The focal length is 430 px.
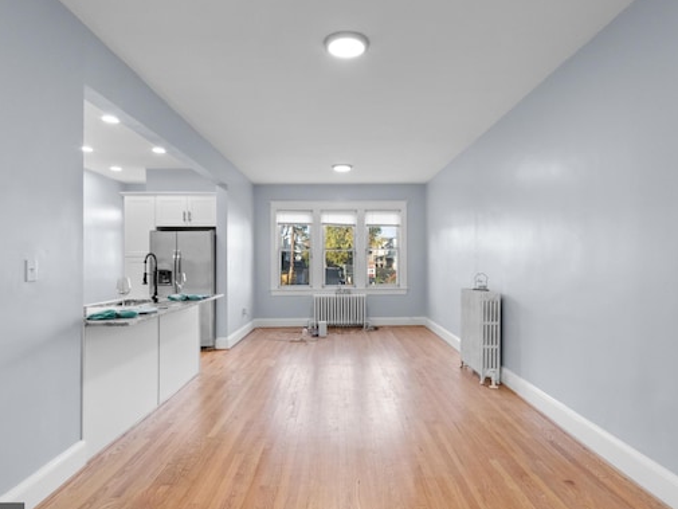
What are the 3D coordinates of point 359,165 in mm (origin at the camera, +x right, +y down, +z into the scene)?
(313, -1353, 6530)

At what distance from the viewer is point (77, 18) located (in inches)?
103

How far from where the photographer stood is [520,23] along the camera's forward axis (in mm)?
2574

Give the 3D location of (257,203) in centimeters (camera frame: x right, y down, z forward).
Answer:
(-153, -96, 817)

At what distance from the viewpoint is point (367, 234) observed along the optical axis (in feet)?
27.0

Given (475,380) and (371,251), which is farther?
(371,251)

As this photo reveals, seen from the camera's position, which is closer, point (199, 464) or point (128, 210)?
point (199, 464)

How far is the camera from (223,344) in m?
6.25

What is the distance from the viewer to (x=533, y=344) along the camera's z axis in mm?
3674

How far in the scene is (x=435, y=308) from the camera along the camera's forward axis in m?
7.38

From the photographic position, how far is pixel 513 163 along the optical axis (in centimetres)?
405

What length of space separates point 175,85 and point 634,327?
371 cm

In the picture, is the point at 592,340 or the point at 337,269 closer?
the point at 592,340

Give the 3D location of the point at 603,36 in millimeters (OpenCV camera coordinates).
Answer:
(1676, -1379, 2622)

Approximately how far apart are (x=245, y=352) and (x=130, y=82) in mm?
3797

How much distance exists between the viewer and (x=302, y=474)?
102 inches

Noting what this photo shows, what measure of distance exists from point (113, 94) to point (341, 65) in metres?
1.62

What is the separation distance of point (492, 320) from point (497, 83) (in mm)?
2246

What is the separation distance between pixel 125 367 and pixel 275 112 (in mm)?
2572

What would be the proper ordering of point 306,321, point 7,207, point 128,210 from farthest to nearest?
point 306,321, point 128,210, point 7,207

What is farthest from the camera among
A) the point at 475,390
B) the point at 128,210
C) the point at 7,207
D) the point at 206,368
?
the point at 128,210

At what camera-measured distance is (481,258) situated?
505cm

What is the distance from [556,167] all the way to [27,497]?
3854 millimetres
